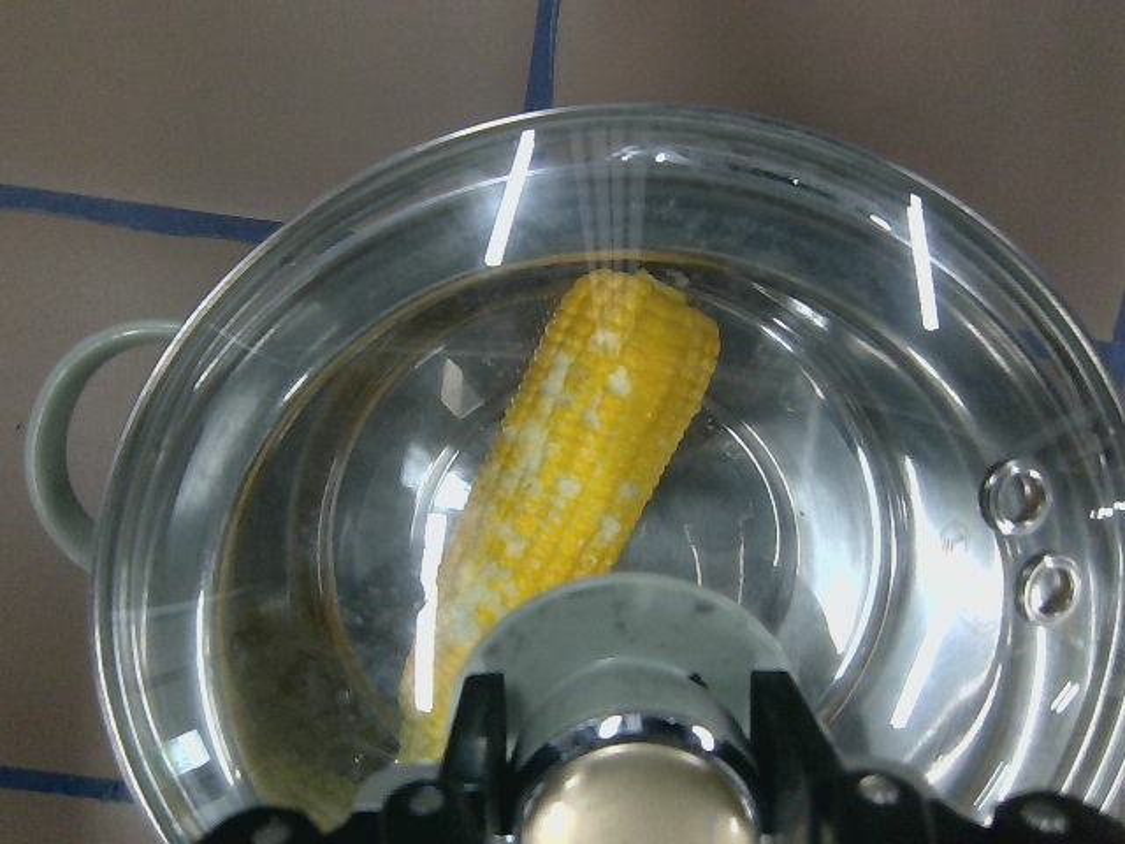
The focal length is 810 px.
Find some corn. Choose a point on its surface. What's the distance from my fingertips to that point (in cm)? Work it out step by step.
Where the fingertips would meet: at (628, 722), depth: about 16.0 cm
Corn: at (603, 408), depth: about 22.2 cm
Ahead = object depth - fingertip depth = 22.2 - 16.0 = 6.2 cm
Right of the fingertips: about -0.2 cm
Down from the fingertips: about -6.2 cm
Straight-line distance = sqrt(ahead^2 + right^2 + down^2) = sqrt(6.2^2 + (-0.2)^2 + (-6.2)^2) = 8.8 cm
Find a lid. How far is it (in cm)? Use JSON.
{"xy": [897, 479], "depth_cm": 25.1}
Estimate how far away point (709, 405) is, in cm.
27.5
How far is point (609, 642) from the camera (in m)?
0.144
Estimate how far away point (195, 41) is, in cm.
29.5
